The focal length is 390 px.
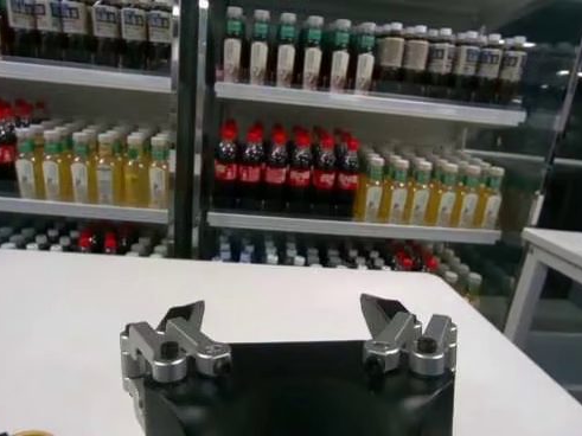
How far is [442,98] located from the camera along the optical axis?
3.729 ft

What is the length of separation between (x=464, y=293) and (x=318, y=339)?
94.2 cm

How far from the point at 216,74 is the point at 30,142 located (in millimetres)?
540

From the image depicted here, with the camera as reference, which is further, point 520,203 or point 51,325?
point 520,203

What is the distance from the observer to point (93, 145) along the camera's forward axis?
106.8 cm

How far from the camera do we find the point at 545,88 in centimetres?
107.7

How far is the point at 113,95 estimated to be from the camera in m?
1.279

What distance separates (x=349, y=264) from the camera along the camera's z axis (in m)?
1.263

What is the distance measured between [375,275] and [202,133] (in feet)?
1.843

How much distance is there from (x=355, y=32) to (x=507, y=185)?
2.073 feet

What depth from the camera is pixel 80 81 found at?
38.92 inches

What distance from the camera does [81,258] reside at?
588 mm

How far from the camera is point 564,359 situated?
182.8 centimetres

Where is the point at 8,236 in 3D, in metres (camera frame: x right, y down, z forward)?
(-0.877, 0.057, 1.176)

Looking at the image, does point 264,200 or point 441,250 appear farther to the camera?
point 441,250

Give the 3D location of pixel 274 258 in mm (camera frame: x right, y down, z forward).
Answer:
(-51, 121, 1165)

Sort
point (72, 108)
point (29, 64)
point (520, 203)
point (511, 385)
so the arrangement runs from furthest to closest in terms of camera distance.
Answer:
1. point (72, 108)
2. point (520, 203)
3. point (29, 64)
4. point (511, 385)

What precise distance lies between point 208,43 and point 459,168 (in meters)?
0.777

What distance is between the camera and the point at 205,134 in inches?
38.97

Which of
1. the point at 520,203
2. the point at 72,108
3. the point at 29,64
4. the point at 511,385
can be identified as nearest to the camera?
the point at 511,385

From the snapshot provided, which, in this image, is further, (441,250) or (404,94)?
(441,250)

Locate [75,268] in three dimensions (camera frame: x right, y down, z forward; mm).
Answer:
(-315, 73, 557)

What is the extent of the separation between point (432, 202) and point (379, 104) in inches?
12.81
